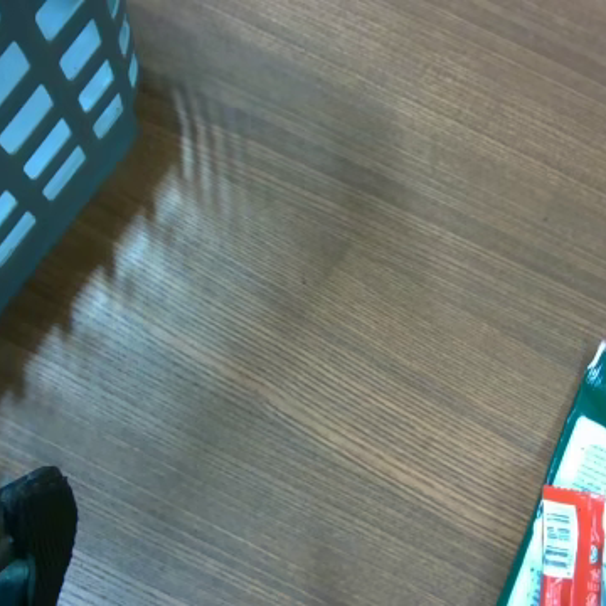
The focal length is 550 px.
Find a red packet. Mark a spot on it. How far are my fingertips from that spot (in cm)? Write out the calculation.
Where the fingertips would meet: pixel (355, 497), depth ≈ 9.5 cm
Red packet: pixel (573, 532), depth ≈ 27.4 cm
Forward = object depth − fingertip depth = 27.4 − 9.5 = 17.9 cm
Right of the fingertips ≈ 10.8 cm
Down from the fingertips ≈ 8.1 cm
Distance = √(forward² + right² + down²) = √(17.9² + 10.8² + 8.1²) = 22.4 cm
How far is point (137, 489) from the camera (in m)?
0.26
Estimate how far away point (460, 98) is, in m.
0.34
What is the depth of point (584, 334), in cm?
30.7
